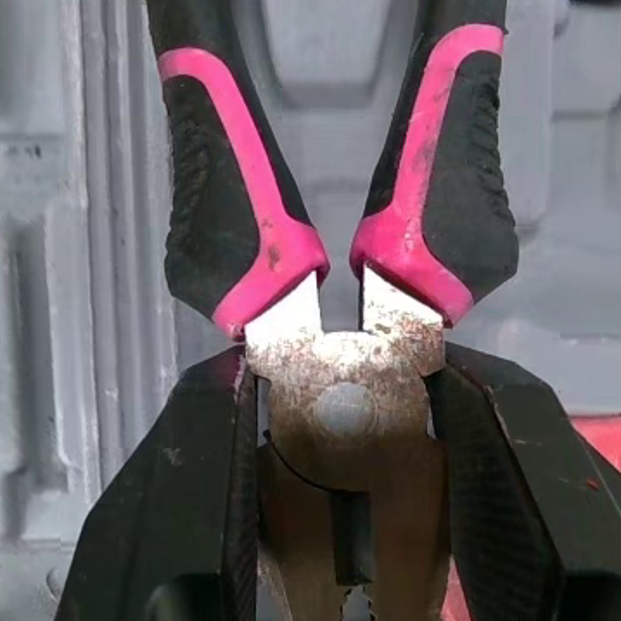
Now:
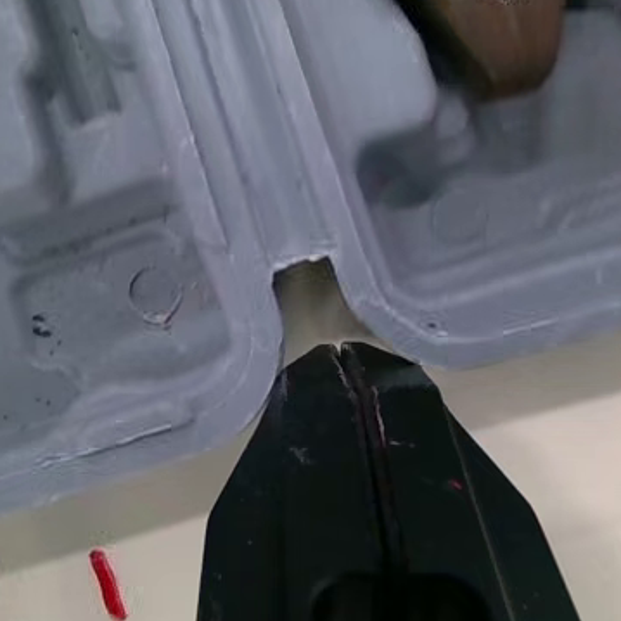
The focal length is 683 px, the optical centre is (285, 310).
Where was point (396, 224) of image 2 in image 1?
hidden
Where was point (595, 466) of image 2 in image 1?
out of view
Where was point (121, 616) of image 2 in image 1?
out of view
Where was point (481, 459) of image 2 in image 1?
on the gripper
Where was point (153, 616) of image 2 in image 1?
out of view
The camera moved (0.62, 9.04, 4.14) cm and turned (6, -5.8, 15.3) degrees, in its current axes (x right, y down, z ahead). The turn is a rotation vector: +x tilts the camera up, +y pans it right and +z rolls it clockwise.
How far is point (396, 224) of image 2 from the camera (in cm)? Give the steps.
Same point in image 1: hidden, so can't triangulate
Estimated depth: about 9.3 cm
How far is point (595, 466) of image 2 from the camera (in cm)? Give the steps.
Same point in image 1: out of view, so can't triangulate
Estimated depth: about 10.0 cm
